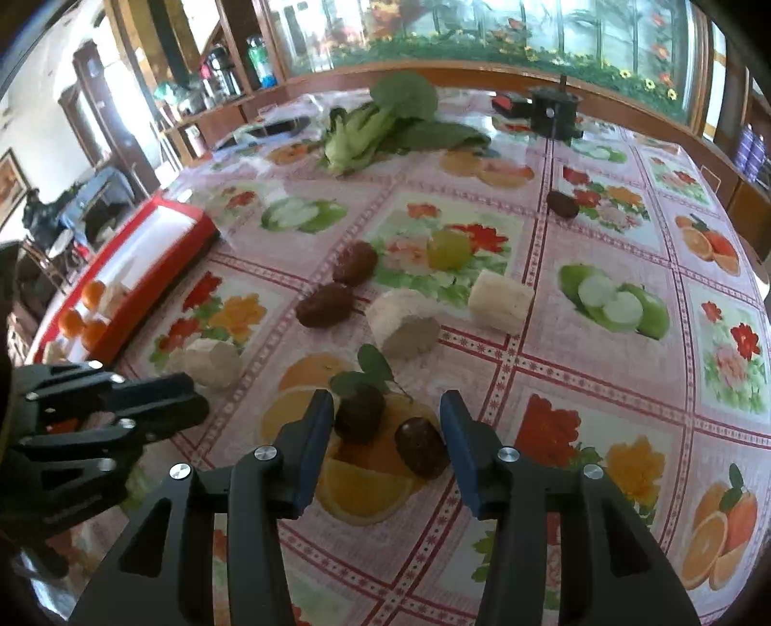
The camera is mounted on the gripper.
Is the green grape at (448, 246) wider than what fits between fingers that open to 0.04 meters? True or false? false
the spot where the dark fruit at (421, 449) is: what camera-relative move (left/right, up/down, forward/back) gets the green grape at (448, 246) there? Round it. 0.02 meters left / 0.09 meters down / 0.05 meters back
